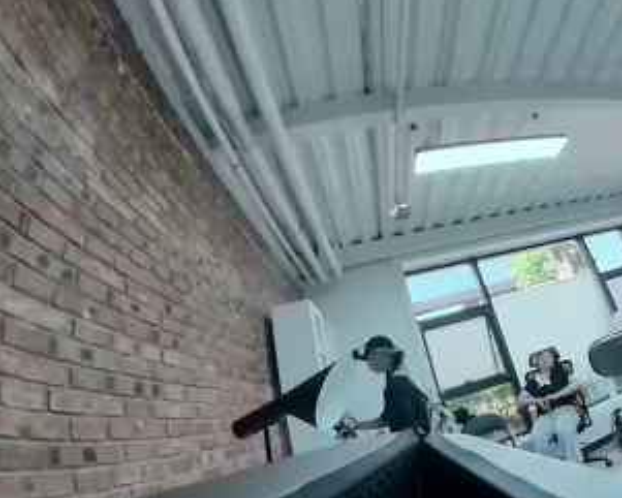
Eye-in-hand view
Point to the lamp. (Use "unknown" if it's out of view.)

x=284, y=403

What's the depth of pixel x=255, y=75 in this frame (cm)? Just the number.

135

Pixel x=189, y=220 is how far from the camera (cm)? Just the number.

145

